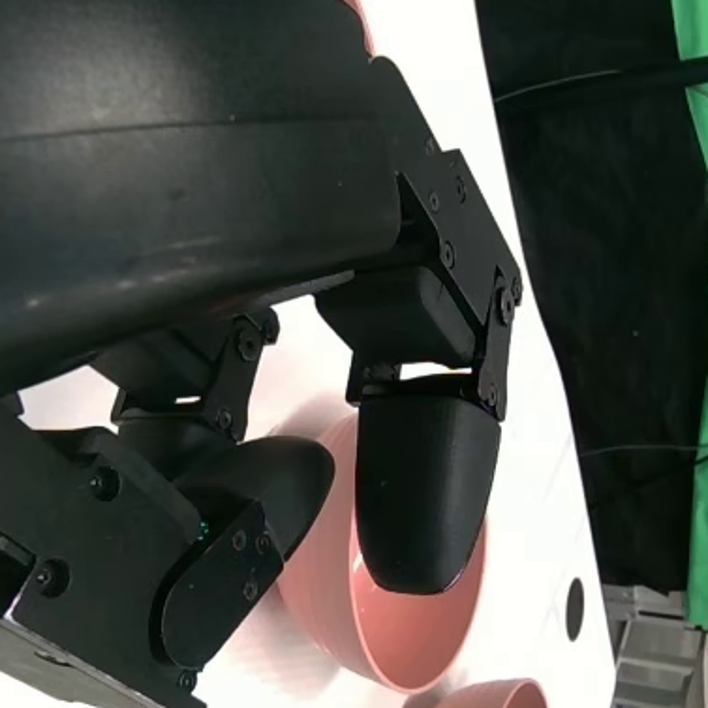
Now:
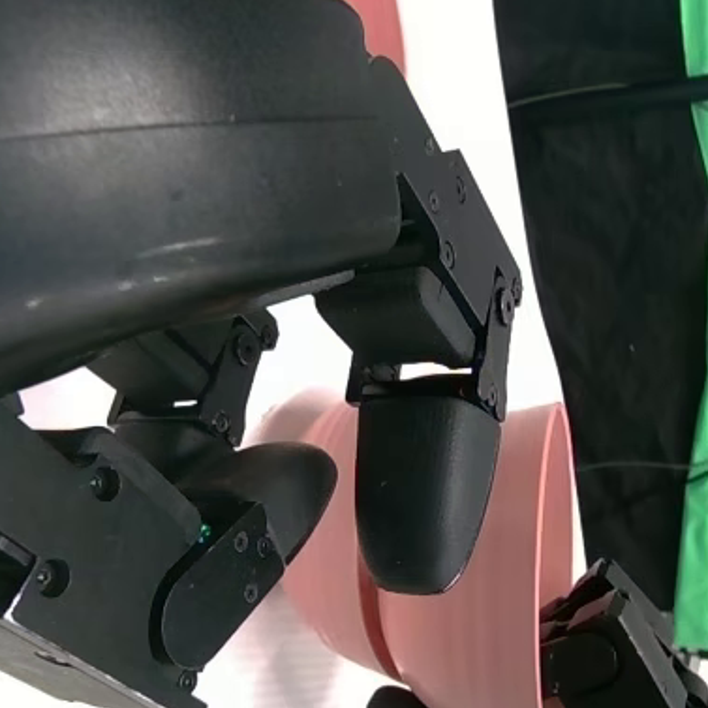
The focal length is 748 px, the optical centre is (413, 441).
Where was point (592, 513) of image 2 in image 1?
[601, 496]
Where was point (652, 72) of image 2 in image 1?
[645, 57]
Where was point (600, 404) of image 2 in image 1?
[605, 389]
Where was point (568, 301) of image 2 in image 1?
[569, 289]
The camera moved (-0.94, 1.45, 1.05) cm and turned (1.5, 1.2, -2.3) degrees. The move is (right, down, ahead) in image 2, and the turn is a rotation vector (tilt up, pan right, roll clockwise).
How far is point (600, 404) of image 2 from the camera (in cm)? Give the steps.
Match in image 1: (605, 389)
Lens distortion: small
Corrected for the turn = (605, 389) rotated by (-1.5, -1.2, 2.3) degrees = (590, 416)
Disparity in y = 416 - 404 = 12 px
Pixels from centre = 416 - 441 = -25 px
Depth = (focal length * move down - pixels from centre * move ahead) / disparity = (748 * 1.45 - (-25) * 1.05) / 12 = (1084.6 - (-26.25)) / 12 = 1110.85 / 12 = 92.6 cm
